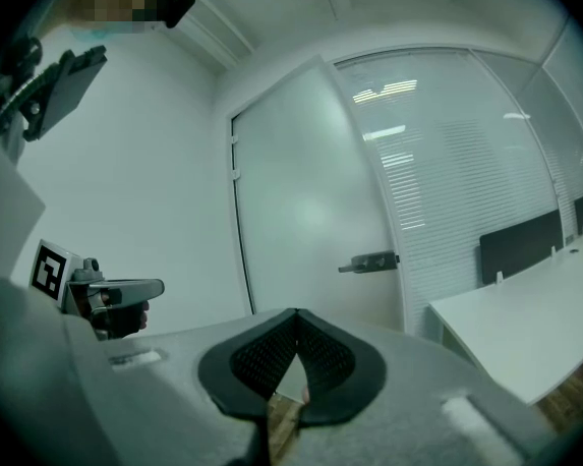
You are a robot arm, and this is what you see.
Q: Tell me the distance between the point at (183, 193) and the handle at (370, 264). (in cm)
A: ~119.5 cm
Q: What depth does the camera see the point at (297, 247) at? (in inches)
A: ~32.4 in
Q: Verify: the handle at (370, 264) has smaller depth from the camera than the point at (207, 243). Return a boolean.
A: True
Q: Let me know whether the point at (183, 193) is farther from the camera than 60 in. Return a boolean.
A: False
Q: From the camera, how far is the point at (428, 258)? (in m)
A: ~0.533 m
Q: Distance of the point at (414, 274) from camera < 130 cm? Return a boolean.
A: True
